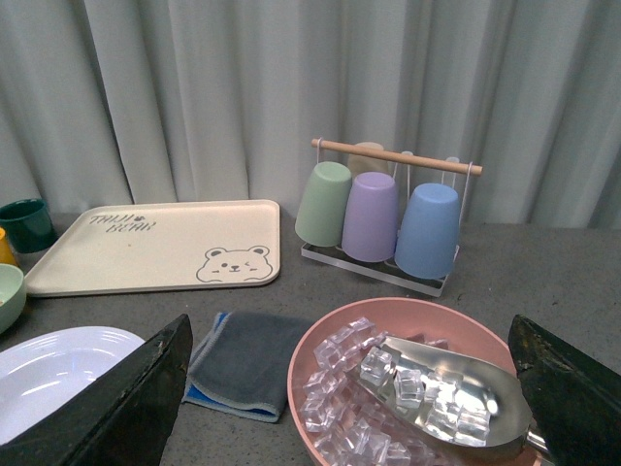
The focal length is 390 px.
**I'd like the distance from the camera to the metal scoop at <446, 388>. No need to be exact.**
Approximately 0.31m.

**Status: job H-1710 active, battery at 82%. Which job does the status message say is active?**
The active job is H-1710.

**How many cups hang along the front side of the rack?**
Three cups

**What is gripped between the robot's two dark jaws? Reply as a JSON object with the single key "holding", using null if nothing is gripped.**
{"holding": null}

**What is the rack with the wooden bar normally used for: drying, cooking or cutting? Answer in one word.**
Drying

